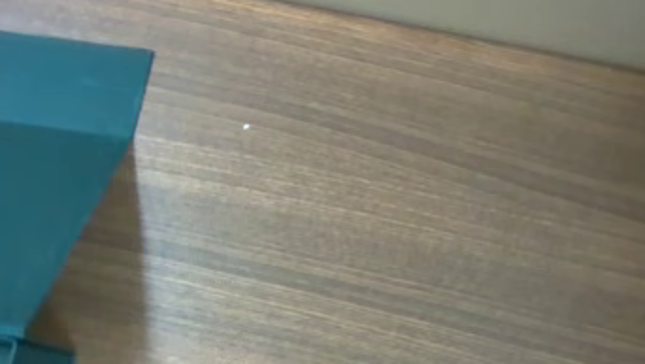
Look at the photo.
Depth check: is the spot at pixel (234, 2) in front of the spot at pixel (244, 319) from the camera's point of view? (yes/no)
=> no
What's the depth of the spot at pixel (115, 266) in this frame? Tell me briefly.
=> Roughly 45.1 centimeters.
distance camera the spot at pixel (412, 34)
Tell me briefly.
=> About 51.9 centimeters from the camera.
The spot at pixel (146, 132) — depth? Tell me briefly.
=> Maybe 48.9 centimeters.
Looking at this photo, what's the depth of the spot at pixel (14, 68)? Tell me briefly.
=> Around 51.0 centimeters.
